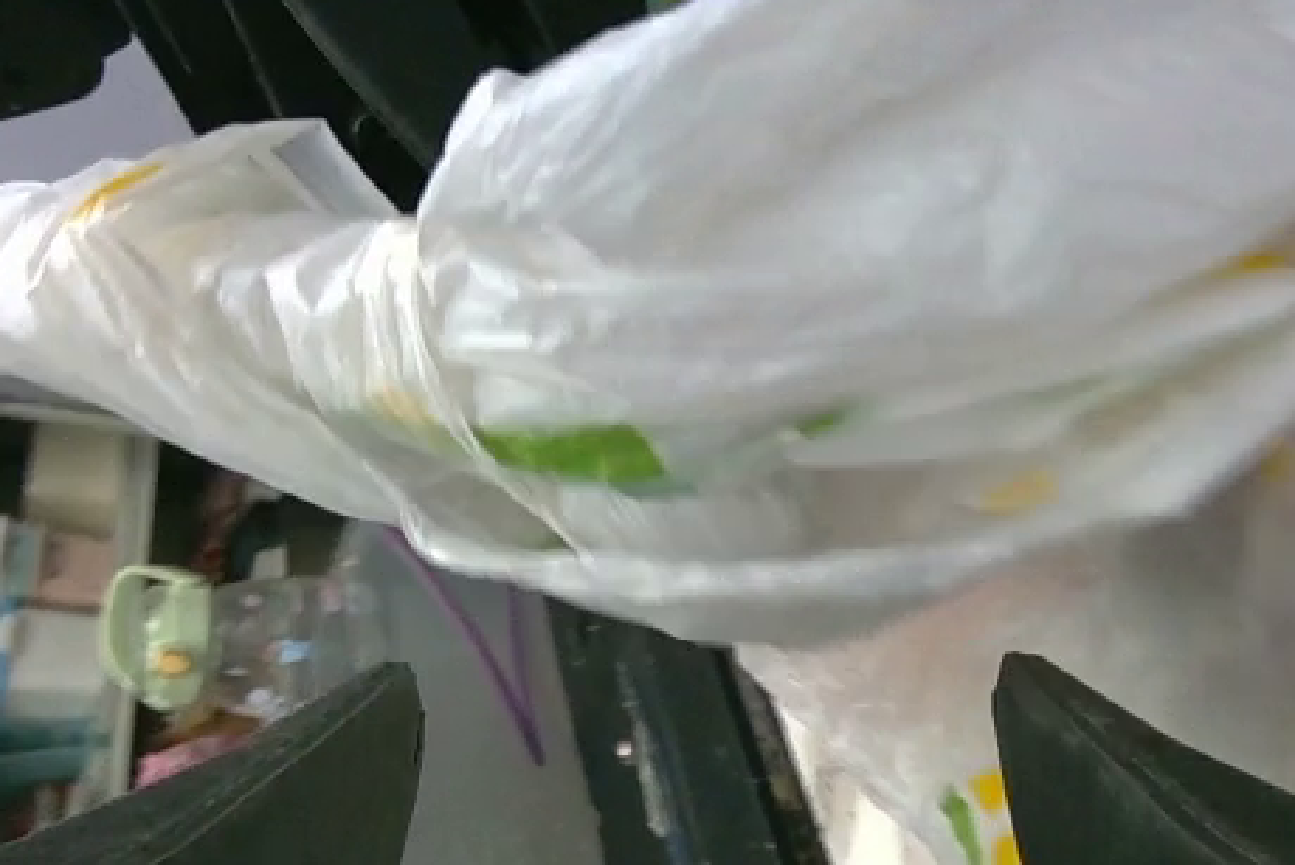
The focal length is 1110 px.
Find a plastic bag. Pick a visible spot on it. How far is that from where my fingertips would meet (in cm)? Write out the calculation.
Where the fingertips would meet: at (705, 679), depth ≈ 14.9 cm
Plastic bag: at (820, 300), depth ≈ 9.7 cm
Ahead = object depth - fingertip depth = 9.7 - 14.9 = -5.2 cm
Right of the fingertips ≈ 1.2 cm
Down from the fingertips ≈ -4.0 cm
Distance = sqrt(ahead^2 + right^2 + down^2) = sqrt((-5.2)^2 + 1.2^2 + (-4.0)^2) = 6.7 cm
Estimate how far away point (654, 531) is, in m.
0.11
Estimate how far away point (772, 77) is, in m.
0.09
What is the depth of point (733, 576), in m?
0.11
